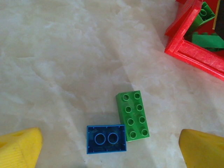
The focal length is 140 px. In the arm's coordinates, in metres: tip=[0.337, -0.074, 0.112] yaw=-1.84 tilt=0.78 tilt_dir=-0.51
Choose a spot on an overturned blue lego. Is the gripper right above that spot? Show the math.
Overturned blue lego: at (106, 139)
Going straight down, the gripper lands at: (95, 131)
Error right in the picture: about 0.013 m
Error up in the picture: about -0.009 m
Picture right, in the arm's axes = (cos(yaw), sin(yaw)) = (cos(-1.84), sin(-1.84)) = (-0.266, -0.964)
Picture up, in the arm's axes = (-sin(yaw), cos(yaw)) = (0.964, -0.266)
Move = error right * picture right + error up * picture up = 0.013 * (-0.266, -0.964) + (-0.009) * (0.964, -0.266) = (-0.012, -0.010) m
New position = tip + move = (0.337, -0.074) + (-0.012, -0.010) = (0.325, -0.084) m
Distance to move = sqrt((-0.012)^2 + (-0.010)^2) = 0.016 m
Lined up (within 0.02 m)? 0.016 < 0.02, so yes
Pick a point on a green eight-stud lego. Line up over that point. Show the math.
Green eight-stud lego: at (133, 115)
Going straight down, the gripper lands at: (95, 131)
Error right in the picture: about 0.049 m
Error up in the picture: about 0.020 m
Picture right, in the arm's axes = (cos(yaw), sin(yaw)) = (cos(-1.84), sin(-1.84)) = (-0.266, -0.964)
Picture up, in the arm's axes = (-sin(yaw), cos(yaw)) = (0.964, -0.266)
Move = error right * picture right + error up * picture up = 0.049 * (-0.266, -0.964) + 0.020 * (0.964, -0.266) = (0.006, -0.053) m
New position = tip + move = (0.337, -0.074) + (0.006, -0.053) = (0.343, -0.127) m
Distance to move = sqrt(0.006^2 + (-0.053)^2) = 0.053 m
Lined up to begin with (within 0.02 m)? 0.053 >= 0.02, so no
